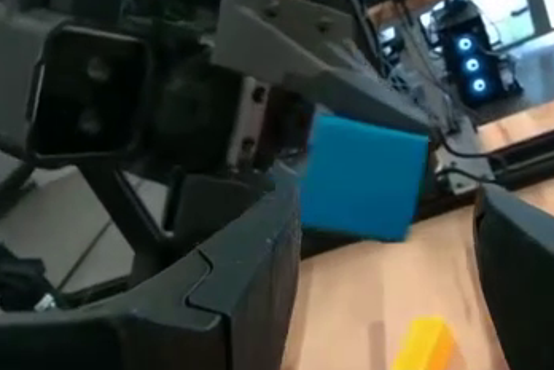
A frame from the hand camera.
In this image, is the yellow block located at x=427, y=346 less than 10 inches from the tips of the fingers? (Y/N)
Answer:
N
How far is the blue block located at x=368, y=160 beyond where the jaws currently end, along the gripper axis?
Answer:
3.3 centimetres
